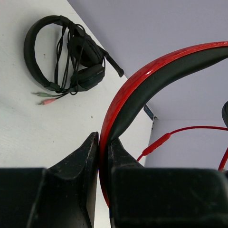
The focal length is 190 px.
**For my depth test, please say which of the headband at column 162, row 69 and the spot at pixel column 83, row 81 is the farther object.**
The spot at pixel column 83, row 81

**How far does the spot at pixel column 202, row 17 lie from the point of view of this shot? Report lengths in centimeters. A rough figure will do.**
42 centimeters

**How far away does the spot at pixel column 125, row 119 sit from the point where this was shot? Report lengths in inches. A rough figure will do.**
5 inches

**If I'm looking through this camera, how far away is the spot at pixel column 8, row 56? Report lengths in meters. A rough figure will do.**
0.35 meters

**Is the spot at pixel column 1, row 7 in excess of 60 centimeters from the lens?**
No

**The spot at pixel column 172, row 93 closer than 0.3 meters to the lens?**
No

